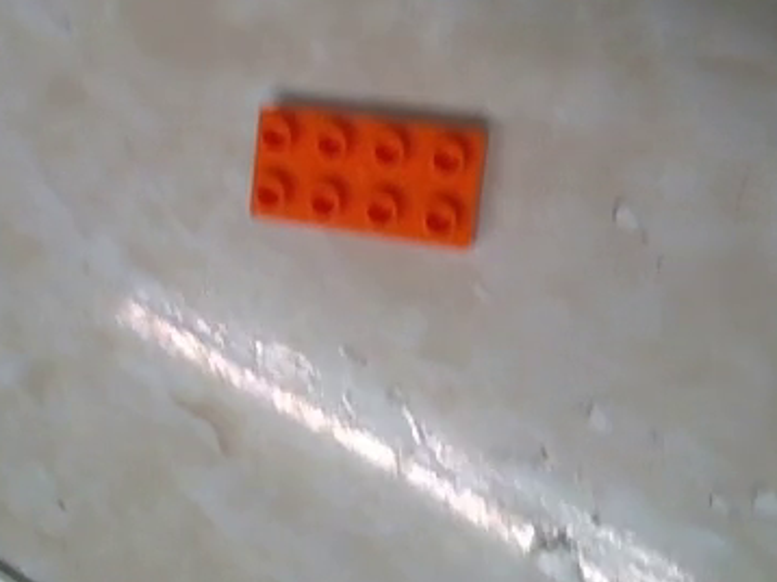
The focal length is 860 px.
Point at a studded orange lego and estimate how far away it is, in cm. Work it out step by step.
Position in the image: (337, 170)
Edge pixels: (254, 163), (481, 187)
Size in the image = sqrt((481 - 254)^2 + (187 - 163)^2) = 228 px
True size: about 6.4 cm
Depth = focal length * true size / size in the image = 860 * 6.4 / 228 = 24.1 cm
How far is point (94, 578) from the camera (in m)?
0.279
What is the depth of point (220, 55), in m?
0.251
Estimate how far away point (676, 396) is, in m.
0.224
